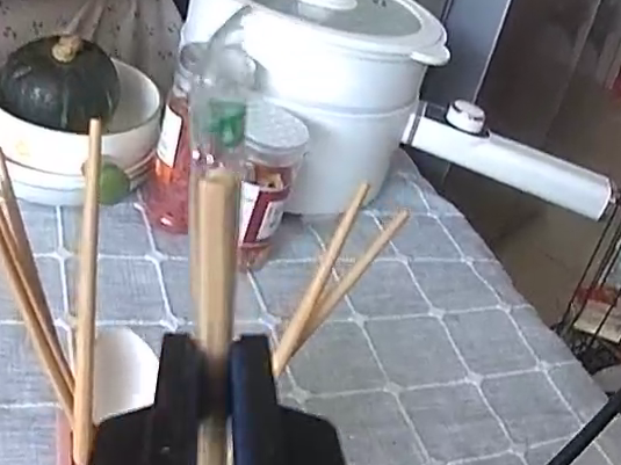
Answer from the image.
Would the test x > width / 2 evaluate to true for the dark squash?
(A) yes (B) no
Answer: B
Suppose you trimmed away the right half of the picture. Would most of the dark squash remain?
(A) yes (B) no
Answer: A
